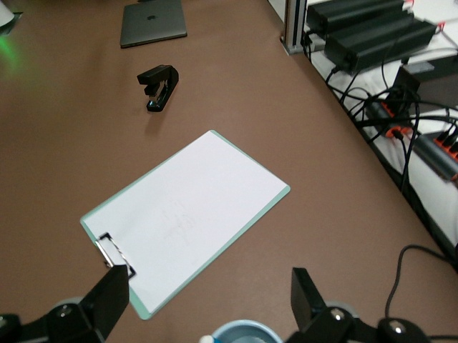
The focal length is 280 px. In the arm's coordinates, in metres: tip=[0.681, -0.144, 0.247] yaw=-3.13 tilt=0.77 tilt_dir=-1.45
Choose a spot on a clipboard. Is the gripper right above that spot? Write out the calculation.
Clipboard: pixel (166, 226)
Going straight down, the gripper lands at: (235, 318)
Offset right in the image ≈ -0.120 m
Offset up in the image ≈ 0.156 m
Image right, in the arm's axes = (cos(yaw), sin(yaw)) = (cos(-3.13), sin(-3.13)) = (-1.000, -0.012)
Image up, in the arm's axes = (-sin(yaw), cos(yaw)) = (0.012, -1.000)
Move = offset right * image right + offset up * image up = -0.120 * (-1.000, -0.012) + 0.156 * (0.012, -1.000) = (0.122, -0.155) m
Target = tip + move = (0.681, -0.144) + (0.122, -0.155) = (0.803, -0.299) m
Length of the move = sqrt(0.122^2 + (-0.155)^2) = 0.197 m
Lined up (within 0.02 m)? 0.197 >= 0.02, so no
